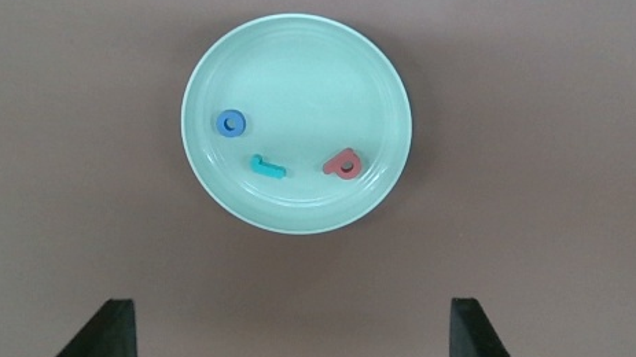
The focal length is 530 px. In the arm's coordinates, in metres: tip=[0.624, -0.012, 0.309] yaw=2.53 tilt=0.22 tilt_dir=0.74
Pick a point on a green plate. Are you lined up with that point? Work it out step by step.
Green plate: at (316, 92)
Spot straight below the gripper: (332, 72)
Gap right in the image ≈ -0.015 m
Gap up in the image ≈ -0.018 m
Image right, in the arm's axes = (cos(yaw), sin(yaw)) = (cos(2.53), sin(2.53)) = (-0.819, 0.574)
Image up, in the arm's axes = (-sin(yaw), cos(yaw)) = (-0.574, -0.819)
Move = gap right * image right + gap up * image up = -0.015 * (-0.819, 0.574) + (-0.018) * (-0.574, -0.819) = (0.023, 0.006) m
Target = tip + move = (0.624, -0.012) + (0.023, 0.006) = (0.647, -0.006) m
Length of the move = sqrt(0.023^2 + 0.006^2) = 0.024 m
Lined up (within 0.02 m)? 0.024 >= 0.02, so no
